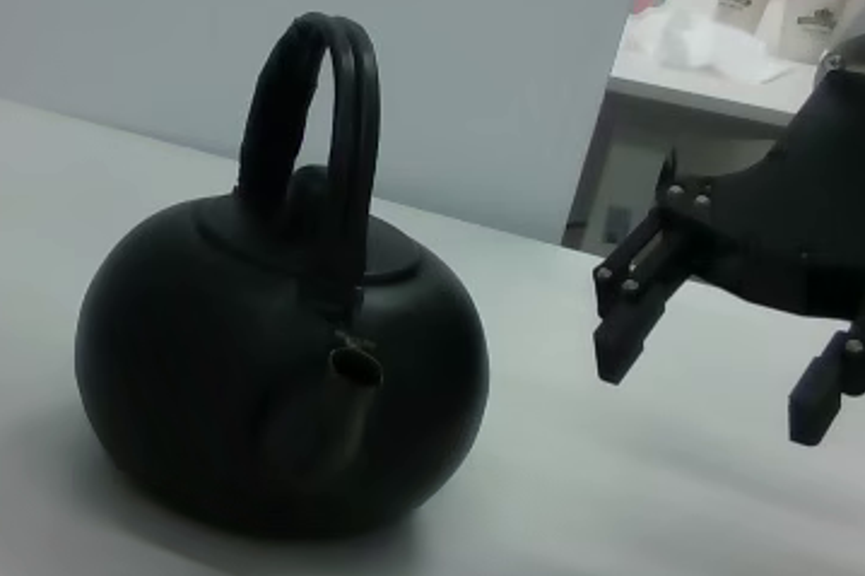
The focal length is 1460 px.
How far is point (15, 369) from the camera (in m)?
0.528
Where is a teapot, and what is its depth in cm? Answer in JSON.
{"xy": [280, 360], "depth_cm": 39.6}
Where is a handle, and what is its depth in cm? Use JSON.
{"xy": [285, 85], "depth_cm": 42.6}
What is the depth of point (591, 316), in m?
0.700
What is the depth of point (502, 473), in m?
0.521
